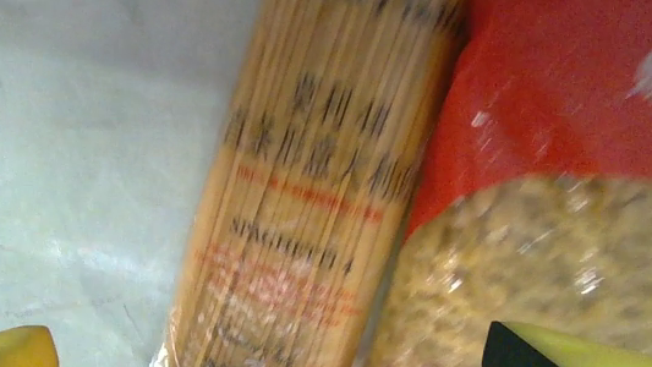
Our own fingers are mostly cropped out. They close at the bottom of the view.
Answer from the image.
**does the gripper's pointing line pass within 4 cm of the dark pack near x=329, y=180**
yes

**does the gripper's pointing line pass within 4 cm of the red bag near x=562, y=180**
no

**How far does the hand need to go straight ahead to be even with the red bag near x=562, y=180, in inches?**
It's 2.4 in.

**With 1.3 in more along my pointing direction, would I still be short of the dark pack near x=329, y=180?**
yes

